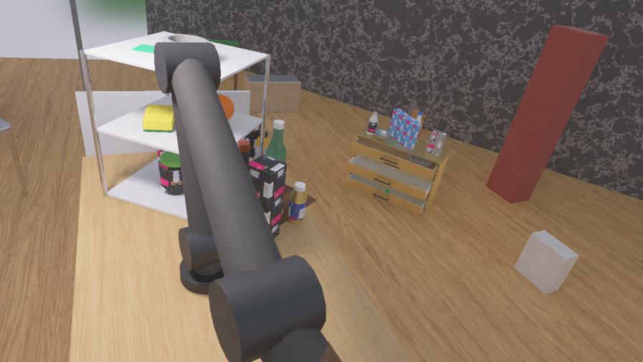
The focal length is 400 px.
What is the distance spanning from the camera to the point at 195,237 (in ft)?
2.62

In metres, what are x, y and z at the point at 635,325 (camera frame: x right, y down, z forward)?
(1.771, 0.816, 2.242)

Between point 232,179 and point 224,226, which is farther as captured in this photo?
point 232,179

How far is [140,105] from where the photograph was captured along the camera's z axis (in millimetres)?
1450

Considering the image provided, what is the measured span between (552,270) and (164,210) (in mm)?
2188

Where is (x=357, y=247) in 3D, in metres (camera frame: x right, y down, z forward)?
(0.226, 0.414, 2.479)

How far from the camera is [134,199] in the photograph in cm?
107.9

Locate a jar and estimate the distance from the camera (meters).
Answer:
(171,174), 1.079 meters

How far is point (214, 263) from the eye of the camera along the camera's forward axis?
0.84 metres

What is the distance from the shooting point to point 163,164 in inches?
42.32

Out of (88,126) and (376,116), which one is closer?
(88,126)

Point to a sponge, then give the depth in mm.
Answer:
[158, 118], 1013 mm

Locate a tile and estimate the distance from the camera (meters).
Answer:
(144,48), 0.965 meters

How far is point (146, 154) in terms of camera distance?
1.30 m

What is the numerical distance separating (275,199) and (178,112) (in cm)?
31.5

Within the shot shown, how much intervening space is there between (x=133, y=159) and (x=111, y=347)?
27.76 inches

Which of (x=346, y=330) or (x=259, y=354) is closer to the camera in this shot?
(x=259, y=354)

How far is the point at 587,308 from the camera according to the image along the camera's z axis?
230.6 cm

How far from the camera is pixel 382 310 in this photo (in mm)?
2068

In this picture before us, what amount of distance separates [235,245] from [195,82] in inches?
13.14

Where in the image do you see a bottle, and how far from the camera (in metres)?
(297, 204), 1.060 metres
